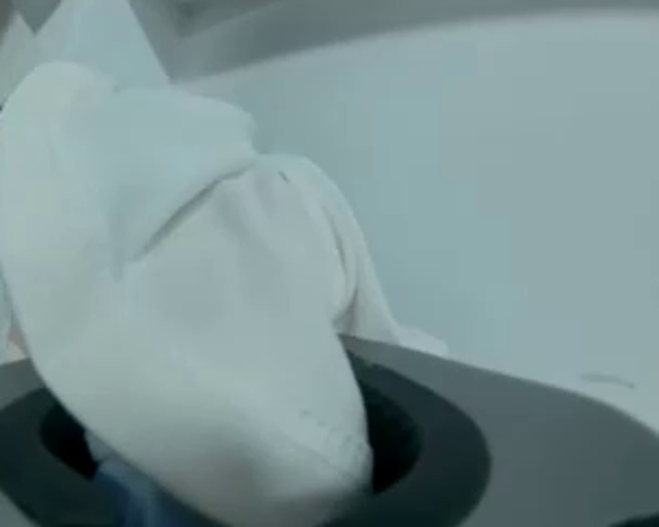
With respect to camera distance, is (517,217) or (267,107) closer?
(517,217)

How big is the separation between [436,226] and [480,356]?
110 mm

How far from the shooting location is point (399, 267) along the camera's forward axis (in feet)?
0.979

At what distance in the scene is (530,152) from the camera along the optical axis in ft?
0.808

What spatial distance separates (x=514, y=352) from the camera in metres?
0.262

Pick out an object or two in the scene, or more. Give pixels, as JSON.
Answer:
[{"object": "cream cloth", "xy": [170, 298]}]

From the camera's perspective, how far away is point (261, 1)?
346 millimetres

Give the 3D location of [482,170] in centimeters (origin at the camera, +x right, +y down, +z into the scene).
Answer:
(12.8, -7.0, 26.4)

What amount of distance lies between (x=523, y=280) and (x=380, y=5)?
11.45 inches

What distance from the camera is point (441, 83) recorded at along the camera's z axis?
0.269 metres

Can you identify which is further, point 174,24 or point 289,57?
point 174,24

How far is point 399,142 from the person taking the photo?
0.952 feet

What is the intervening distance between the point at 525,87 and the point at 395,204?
148 mm

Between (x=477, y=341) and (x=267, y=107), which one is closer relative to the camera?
(x=477, y=341)

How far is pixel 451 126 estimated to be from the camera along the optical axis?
270mm

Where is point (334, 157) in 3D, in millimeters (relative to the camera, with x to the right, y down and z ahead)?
(8, -104, 319)

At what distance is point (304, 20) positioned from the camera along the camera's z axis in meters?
0.322

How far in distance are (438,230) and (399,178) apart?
57mm
